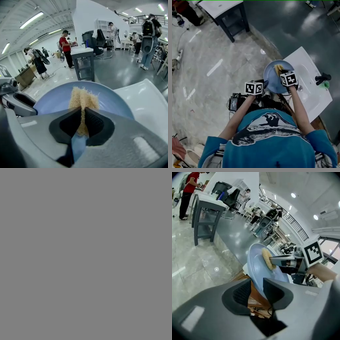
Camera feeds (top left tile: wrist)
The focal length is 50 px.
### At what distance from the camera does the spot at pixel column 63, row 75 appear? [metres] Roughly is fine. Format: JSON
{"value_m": 1.9}

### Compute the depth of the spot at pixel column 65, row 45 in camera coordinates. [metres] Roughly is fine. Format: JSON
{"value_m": 1.3}

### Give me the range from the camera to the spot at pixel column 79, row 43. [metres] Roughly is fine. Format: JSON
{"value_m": 2.0}

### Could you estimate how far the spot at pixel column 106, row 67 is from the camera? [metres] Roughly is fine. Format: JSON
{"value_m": 1.2}

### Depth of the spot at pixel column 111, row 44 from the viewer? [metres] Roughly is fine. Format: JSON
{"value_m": 1.3}

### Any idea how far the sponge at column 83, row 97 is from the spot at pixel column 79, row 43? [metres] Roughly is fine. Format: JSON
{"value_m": 2.7}

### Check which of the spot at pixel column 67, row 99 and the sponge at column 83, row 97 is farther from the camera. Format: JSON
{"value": "spot at pixel column 67, row 99"}

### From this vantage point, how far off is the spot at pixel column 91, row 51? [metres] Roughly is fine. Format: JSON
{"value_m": 0.8}

